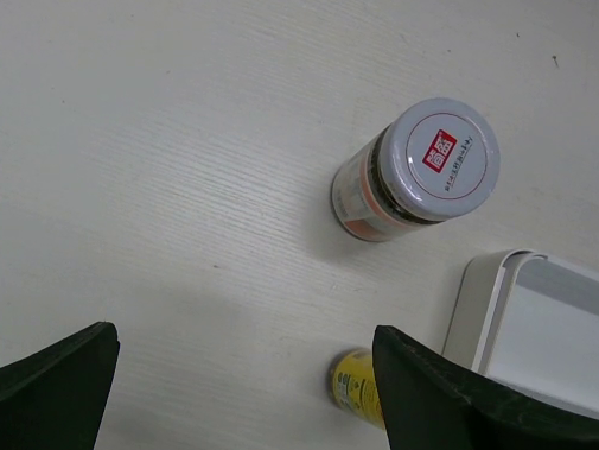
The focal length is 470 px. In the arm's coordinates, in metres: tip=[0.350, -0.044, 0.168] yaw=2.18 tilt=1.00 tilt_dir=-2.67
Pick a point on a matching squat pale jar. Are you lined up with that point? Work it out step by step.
Matching squat pale jar: at (419, 169)
Spot straight below the gripper: (205, 331)
Gap right in the image ~ 0.096 m
Gap up in the image ~ 0.080 m
Image right, in the arm's axes = (cos(yaw), sin(yaw)) = (cos(2.18), sin(2.18)) = (-0.572, 0.820)
Image up, in the arm's axes = (-sin(yaw), cos(yaw)) = (-0.820, -0.572)
Move = gap right * image right + gap up * image up = 0.096 * (-0.572, 0.820) + 0.080 * (-0.820, -0.572) = (-0.121, 0.033) m
Goal = tip + move = (0.350, -0.044) + (-0.121, 0.033) = (0.229, -0.011) m
Length of the move = sqrt((-0.121)**2 + 0.033**2) = 0.125 m
Lined up (within 0.02 m)? 0.125 >= 0.02, so no
